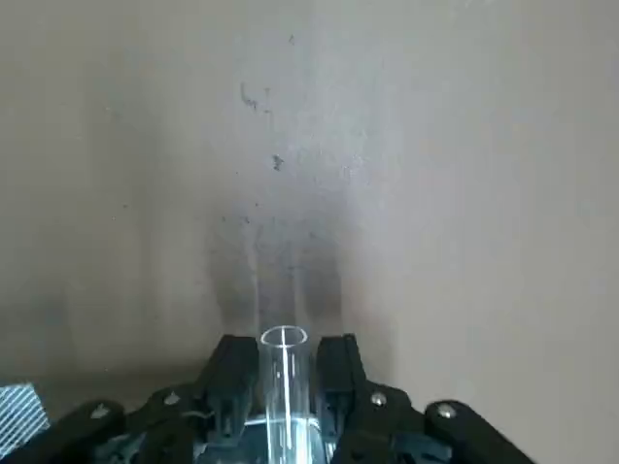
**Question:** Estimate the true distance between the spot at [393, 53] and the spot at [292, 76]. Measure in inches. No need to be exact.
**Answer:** 2

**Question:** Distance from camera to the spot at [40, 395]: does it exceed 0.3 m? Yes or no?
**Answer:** no

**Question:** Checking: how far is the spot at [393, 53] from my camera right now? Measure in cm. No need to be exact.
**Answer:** 19

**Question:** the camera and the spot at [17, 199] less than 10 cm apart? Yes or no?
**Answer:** no

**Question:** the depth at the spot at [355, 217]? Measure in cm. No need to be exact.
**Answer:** 19

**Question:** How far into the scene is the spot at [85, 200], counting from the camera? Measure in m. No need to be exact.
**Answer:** 0.19

